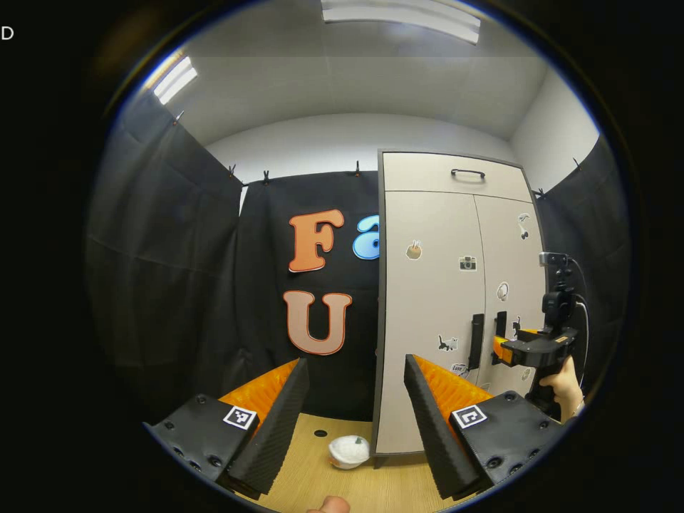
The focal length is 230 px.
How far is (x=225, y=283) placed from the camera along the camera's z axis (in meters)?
1.027

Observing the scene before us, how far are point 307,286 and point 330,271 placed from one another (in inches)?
5.49

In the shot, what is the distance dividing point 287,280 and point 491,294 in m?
0.903

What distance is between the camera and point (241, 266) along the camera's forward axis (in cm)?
113.0

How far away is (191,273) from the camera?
2.542 ft

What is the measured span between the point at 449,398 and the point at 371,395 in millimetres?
996

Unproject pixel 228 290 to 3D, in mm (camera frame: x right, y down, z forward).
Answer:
(-579, 192, 1041)

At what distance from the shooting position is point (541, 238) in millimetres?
436

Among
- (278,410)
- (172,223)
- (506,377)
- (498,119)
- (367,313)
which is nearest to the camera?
(278,410)

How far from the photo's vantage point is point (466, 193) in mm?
498

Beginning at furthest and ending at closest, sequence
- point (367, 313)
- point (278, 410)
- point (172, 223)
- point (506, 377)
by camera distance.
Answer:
1. point (367, 313)
2. point (172, 223)
3. point (506, 377)
4. point (278, 410)

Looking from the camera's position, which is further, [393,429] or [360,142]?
[360,142]

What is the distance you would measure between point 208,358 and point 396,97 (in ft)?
9.282

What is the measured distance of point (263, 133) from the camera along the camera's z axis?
2.225 meters

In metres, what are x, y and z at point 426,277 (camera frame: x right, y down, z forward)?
(0.183, 0.052, 0.468)

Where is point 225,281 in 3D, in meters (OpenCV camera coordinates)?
(-0.586, 0.141, 1.028)

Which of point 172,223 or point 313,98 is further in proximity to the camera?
point 313,98

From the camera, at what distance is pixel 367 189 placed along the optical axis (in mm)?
1131

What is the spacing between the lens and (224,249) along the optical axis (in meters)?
1.069

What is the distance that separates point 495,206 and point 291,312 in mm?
965

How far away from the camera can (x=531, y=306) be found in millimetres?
399

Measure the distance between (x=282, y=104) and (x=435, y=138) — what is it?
1.745 m

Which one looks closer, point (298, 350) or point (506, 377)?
point (506, 377)
